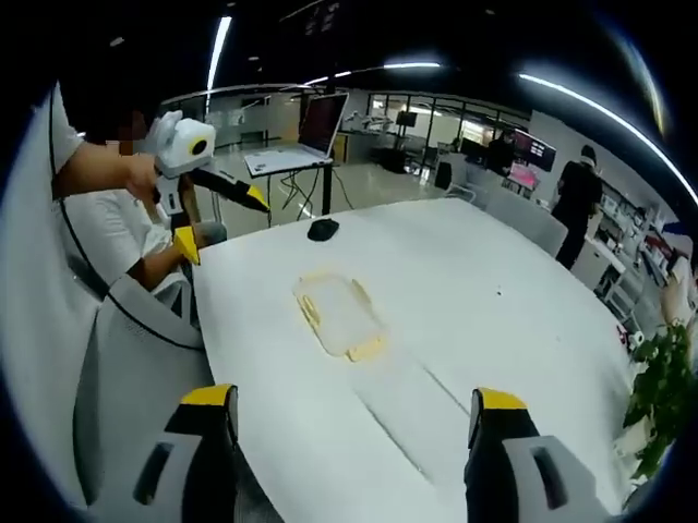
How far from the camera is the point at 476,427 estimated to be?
70mm

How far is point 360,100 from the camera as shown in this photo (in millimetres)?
4410

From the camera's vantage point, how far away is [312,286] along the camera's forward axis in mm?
432

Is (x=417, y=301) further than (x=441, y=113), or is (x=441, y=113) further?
(x=441, y=113)

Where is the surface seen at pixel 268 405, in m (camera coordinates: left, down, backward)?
(0.104, 0.165, -0.248)

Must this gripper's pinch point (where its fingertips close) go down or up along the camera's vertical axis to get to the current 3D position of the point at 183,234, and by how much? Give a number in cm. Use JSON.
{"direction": "up", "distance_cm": 10.4}

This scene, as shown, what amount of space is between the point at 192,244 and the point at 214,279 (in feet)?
0.740

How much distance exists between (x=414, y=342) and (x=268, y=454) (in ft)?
0.901

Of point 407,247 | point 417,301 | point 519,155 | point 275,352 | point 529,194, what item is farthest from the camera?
point 529,194

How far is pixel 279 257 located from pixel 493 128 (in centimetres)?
518.3

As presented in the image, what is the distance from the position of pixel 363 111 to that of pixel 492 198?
17.105 ft

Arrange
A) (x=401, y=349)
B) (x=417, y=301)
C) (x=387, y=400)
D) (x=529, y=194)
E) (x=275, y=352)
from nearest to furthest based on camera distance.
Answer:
1. (x=387, y=400)
2. (x=275, y=352)
3. (x=401, y=349)
4. (x=417, y=301)
5. (x=529, y=194)

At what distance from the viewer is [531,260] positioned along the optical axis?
2.114ft

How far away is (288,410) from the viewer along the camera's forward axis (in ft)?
0.816

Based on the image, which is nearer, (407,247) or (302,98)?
(407,247)

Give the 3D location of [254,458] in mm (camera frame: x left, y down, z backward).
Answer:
(112, 213, -190)

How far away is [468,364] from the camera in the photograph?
0.324m

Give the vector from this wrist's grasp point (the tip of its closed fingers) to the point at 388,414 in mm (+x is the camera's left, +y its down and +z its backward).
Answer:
(-39, 123, -130)

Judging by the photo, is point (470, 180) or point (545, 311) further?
point (470, 180)

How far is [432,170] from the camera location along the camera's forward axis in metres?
4.211

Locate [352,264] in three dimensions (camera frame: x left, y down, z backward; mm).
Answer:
(-6, -28, -500)

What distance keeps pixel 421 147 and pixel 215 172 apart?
5149 mm

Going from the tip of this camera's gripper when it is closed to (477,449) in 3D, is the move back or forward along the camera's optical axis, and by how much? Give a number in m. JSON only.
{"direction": "back", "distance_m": 0.072}

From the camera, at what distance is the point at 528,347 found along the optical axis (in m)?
0.352

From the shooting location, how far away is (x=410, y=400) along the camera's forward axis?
0.275 meters

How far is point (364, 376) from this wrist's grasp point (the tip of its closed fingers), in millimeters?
193

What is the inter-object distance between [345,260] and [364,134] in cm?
450.8
